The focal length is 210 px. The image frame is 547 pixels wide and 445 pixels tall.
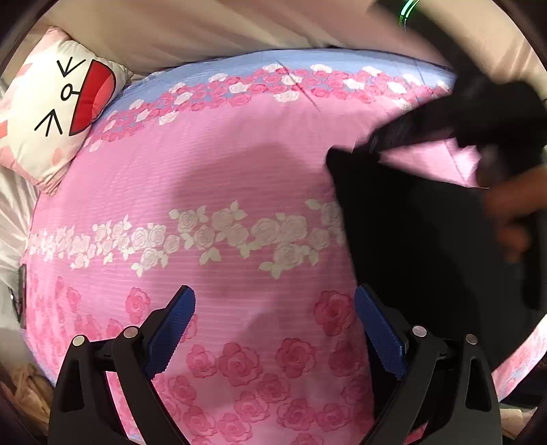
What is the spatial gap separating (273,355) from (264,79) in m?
0.380

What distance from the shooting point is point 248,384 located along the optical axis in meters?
0.143

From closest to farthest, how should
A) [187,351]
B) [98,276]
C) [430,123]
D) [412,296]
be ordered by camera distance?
[430,123] → [412,296] → [187,351] → [98,276]

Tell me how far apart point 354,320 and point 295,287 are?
0.190ft

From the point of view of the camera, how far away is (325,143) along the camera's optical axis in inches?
8.82

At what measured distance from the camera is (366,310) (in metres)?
0.100

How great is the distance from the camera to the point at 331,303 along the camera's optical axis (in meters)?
0.163

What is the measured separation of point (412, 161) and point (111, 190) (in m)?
0.405

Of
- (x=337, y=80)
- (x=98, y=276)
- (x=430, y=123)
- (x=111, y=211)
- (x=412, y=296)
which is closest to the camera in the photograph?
(x=430, y=123)

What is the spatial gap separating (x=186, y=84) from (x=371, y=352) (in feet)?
1.601

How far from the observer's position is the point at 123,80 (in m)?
0.322

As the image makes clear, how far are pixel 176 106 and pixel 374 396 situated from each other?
1.520 feet

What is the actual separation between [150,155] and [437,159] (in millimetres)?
392

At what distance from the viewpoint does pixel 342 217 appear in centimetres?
18.8

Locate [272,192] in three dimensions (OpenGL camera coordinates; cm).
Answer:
(-0.1, 3.7, -20.6)

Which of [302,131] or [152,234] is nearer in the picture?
[152,234]

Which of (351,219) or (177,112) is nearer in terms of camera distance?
(351,219)

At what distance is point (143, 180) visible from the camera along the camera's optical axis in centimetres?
23.2

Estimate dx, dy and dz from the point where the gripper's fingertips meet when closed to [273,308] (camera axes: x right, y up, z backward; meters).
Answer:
(0.000, -0.030, -0.036)

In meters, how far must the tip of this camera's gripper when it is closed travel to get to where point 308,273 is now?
0.053

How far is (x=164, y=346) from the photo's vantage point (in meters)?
0.073

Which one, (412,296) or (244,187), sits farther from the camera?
(244,187)

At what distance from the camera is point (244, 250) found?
0.615ft

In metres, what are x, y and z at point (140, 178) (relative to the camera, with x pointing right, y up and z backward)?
(-0.178, 0.068, -0.234)

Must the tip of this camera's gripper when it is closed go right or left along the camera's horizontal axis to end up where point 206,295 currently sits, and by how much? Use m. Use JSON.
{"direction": "left", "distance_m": 0.060}

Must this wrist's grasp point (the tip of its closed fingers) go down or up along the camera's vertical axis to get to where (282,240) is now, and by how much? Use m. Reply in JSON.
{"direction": "up", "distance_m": 0.025}

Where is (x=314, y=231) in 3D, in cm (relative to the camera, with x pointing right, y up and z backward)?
(3.6, -0.2, -18.7)
